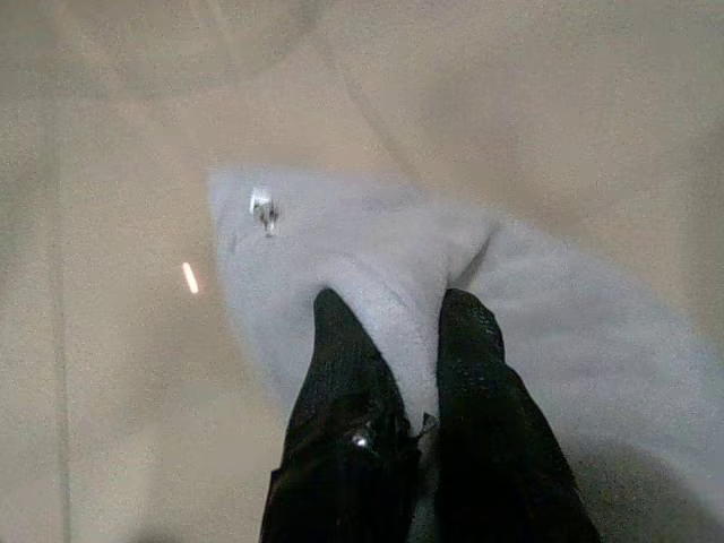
Which is the more faraway one, pixel (670, 83) or pixel (55, 460)?
Options: pixel (55, 460) | pixel (670, 83)
Answer: pixel (670, 83)
How far away does pixel (295, 101) sit from the point where this was shot?
Options: 0.847 metres | 0.567 metres
Answer: 0.847 metres
How distant is pixel (670, 83) from pixel (55, 460)?
Options: 1.943 metres | 3.477 metres | 0.607 metres | 1.086 metres
Answer: 1.086 metres
depth of pixel (68, 123)
Options: 0.661 metres | 1.369 metres | 0.951 metres
Answer: 0.951 metres
Tell me if pixel (611, 55) is nearer to the camera than 0.5 metres.
Options: No | Yes
Answer: No
